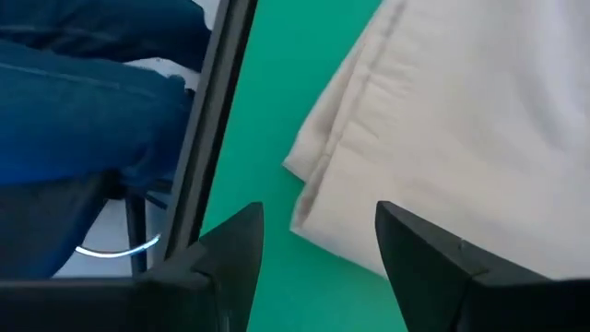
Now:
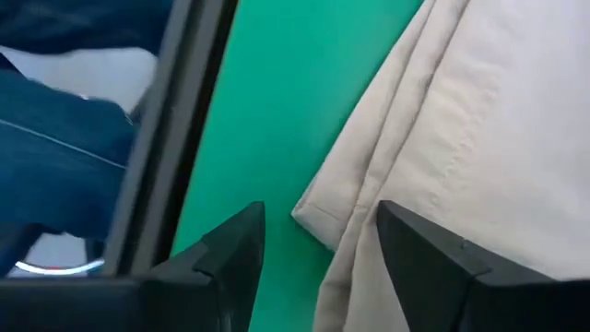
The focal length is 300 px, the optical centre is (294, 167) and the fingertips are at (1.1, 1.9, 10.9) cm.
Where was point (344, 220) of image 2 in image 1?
[313, 163]
